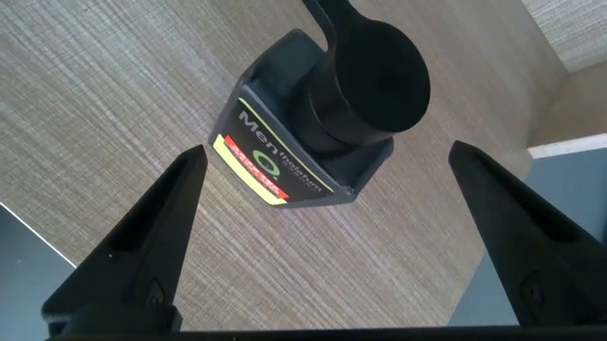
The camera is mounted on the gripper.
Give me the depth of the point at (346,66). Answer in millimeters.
It's 82 millimeters away.
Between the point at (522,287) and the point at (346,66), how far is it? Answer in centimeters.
They're about 7.6 centimeters apart.
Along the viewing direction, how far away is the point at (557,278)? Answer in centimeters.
It's about 7.1 centimeters away.
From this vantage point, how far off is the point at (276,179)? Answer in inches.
Estimated at 5.9 inches.
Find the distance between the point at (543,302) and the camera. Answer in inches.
About 3.0 inches from the camera.
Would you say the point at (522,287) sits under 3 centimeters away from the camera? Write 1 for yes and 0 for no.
0
